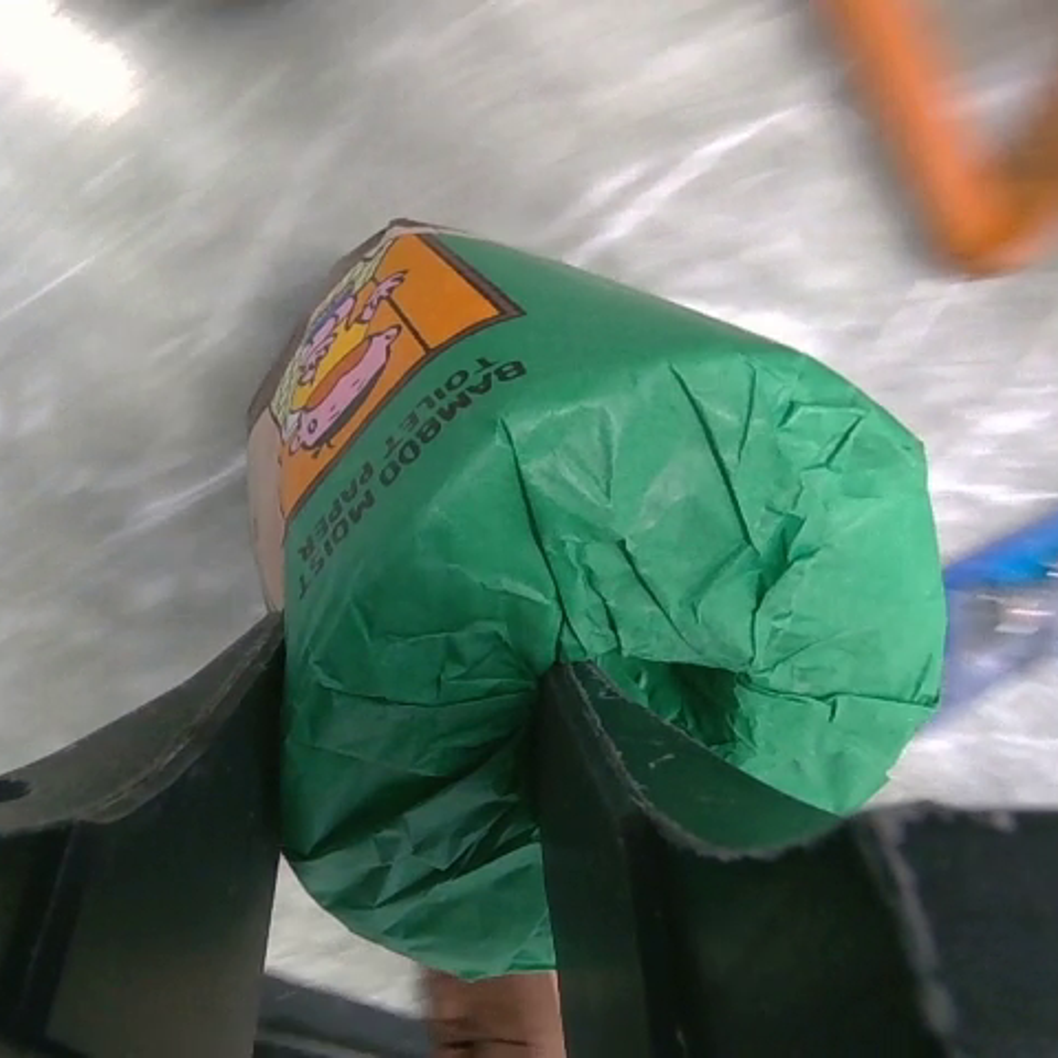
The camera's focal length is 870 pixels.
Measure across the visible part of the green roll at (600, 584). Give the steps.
Real span ≈ 9.8 cm
Edge pixels: (284, 614), (938, 553)
Span in pixels = sqrt((938 - 284)^2 + (614 - 553)^2) = 657 px
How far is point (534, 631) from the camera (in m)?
0.112
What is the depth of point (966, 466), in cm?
40.4
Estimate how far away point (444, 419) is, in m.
0.115
